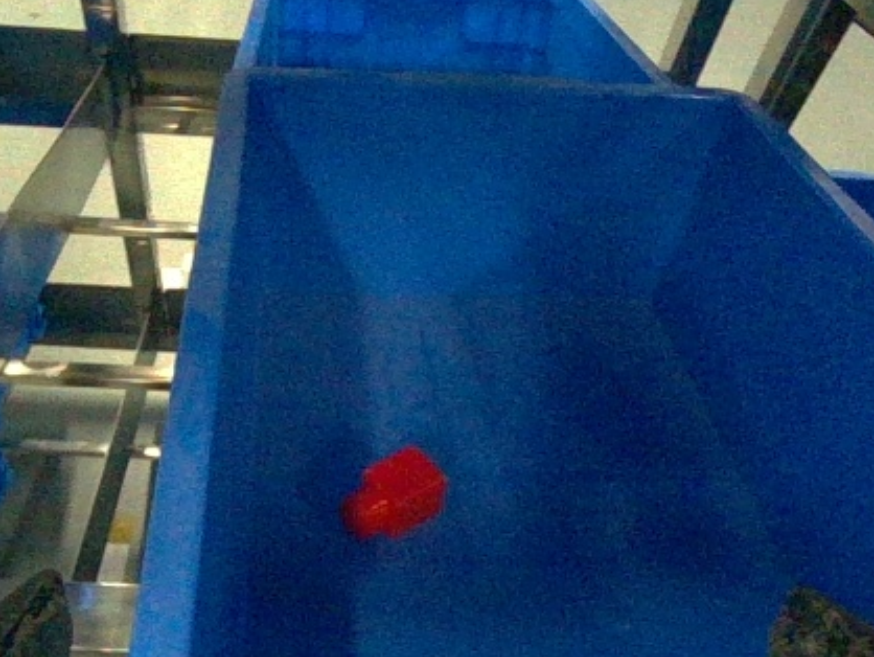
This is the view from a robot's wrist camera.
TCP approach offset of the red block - 30.2 cm.
